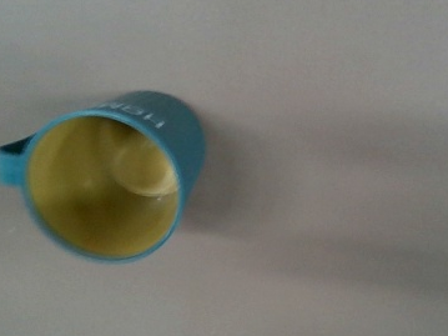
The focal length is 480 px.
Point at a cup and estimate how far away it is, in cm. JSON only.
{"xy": [110, 181], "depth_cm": 33.2}
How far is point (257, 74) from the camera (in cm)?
31.0
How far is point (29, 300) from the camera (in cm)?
36.9
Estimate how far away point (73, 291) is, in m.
0.365
